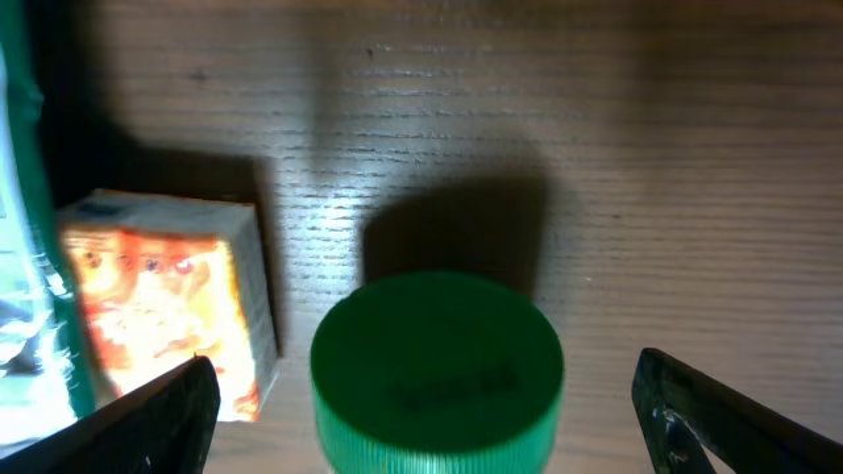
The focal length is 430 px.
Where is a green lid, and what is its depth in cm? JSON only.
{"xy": [437, 349], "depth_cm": 11.0}
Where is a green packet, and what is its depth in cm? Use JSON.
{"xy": [45, 377], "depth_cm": 11.9}
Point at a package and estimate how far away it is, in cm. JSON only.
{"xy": [162, 250], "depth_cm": 11.0}
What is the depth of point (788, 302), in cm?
14.1
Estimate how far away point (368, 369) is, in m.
0.105
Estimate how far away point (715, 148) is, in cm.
11.7
